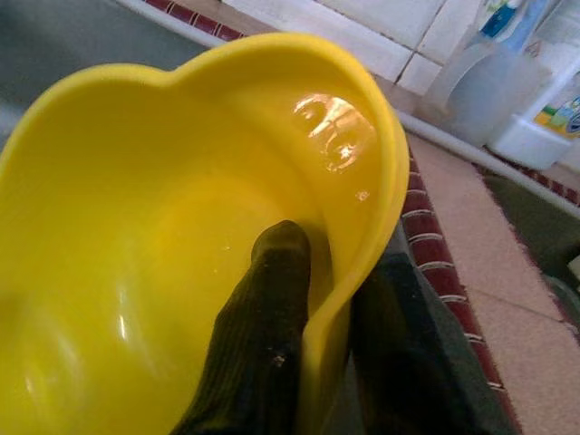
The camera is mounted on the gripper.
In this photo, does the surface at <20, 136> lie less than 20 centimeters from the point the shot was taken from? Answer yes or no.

yes

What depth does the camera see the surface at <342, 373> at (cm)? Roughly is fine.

7

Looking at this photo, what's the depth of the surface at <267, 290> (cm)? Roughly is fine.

7

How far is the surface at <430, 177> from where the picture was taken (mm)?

241

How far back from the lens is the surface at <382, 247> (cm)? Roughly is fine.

6

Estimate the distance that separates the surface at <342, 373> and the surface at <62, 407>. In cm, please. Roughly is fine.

10

